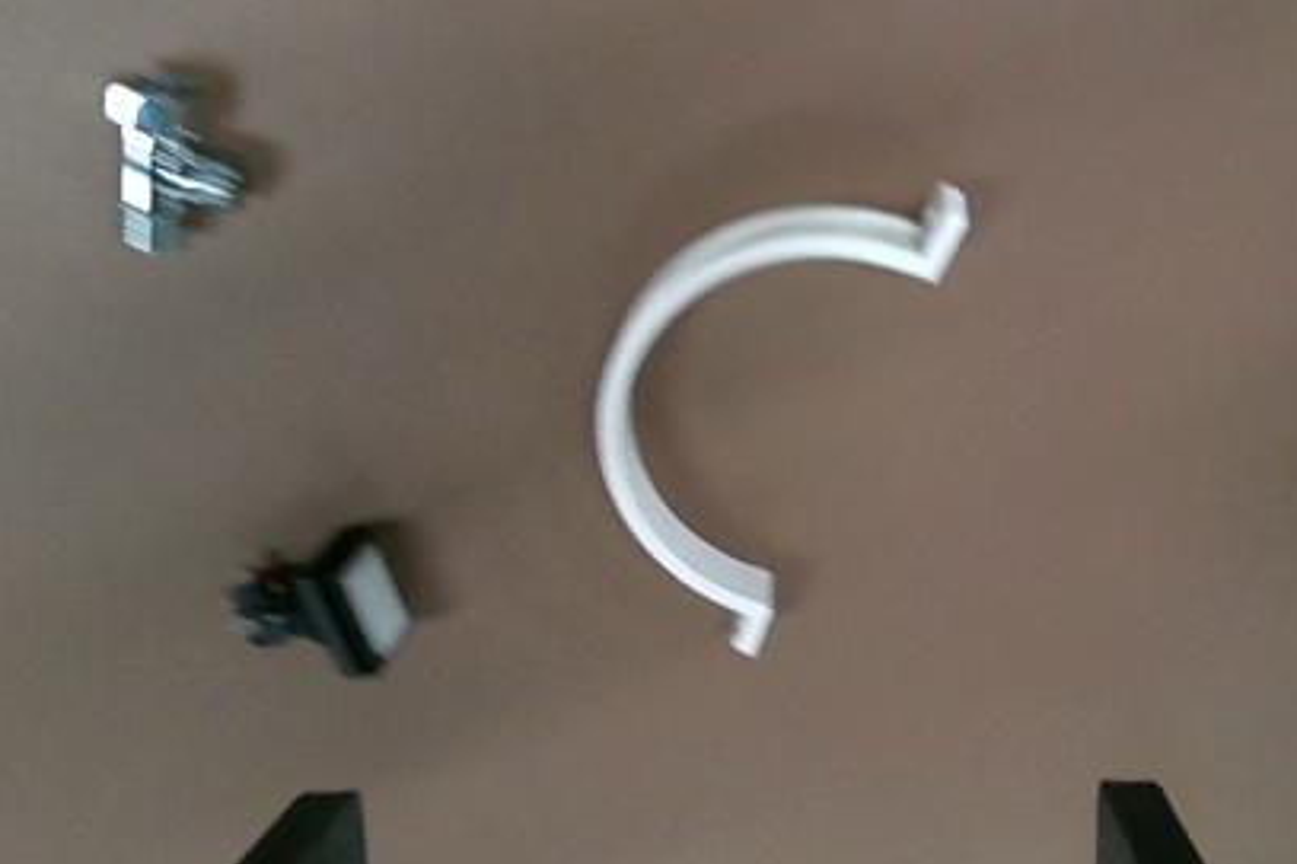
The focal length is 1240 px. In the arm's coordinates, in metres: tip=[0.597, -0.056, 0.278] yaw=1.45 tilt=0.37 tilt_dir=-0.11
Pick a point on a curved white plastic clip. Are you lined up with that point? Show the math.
Curved white plastic clip: at (619, 406)
Going straight down, the gripper lands at: (776, 156)
Offset right in the image ≈ -0.060 m
Offset up in the image ≈ -0.089 m
Image right, in the arm's axes = (cos(yaw), sin(yaw)) = (cos(1.45), sin(1.45)) = (0.121, 0.993)
Image up, in the arm's axes = (-sin(yaw), cos(yaw)) = (-0.993, 0.121)
Move = offset right × image right + offset up × image up = -0.060 × (0.121, 0.993) + (-0.089) × (-0.993, 0.121) = (0.081, -0.070) m
New position = tip + move = (0.597, -0.056) + (0.081, -0.070) = (0.678, -0.126) m
Length of the move = √(0.081² + (-0.070)²) = 0.107 m
Lined up (within 0.02 m)? 0.107 ≥ 0.02, so no
